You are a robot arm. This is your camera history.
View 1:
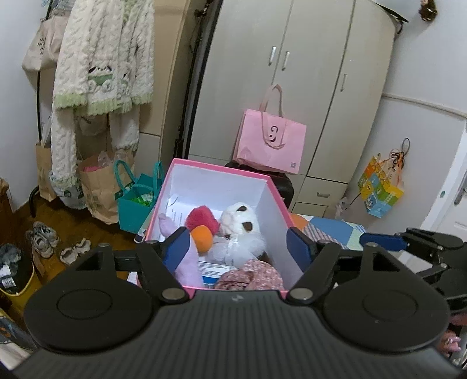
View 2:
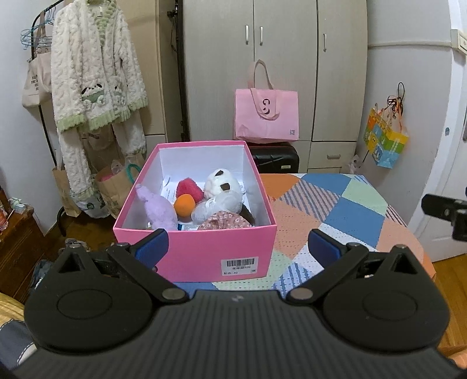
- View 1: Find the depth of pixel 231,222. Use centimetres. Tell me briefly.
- 38.3cm, roughly.
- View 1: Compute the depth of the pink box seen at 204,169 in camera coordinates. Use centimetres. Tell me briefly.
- I'd estimate 43.9cm.
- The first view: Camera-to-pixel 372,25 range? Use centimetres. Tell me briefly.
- It's roughly 83.9cm from the lens.
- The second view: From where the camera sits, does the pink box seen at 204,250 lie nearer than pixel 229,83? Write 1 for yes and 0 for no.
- 1
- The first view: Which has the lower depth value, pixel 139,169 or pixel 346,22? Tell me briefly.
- The nearer one is pixel 346,22.
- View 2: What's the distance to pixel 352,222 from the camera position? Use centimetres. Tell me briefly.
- I'd say 40.9cm.
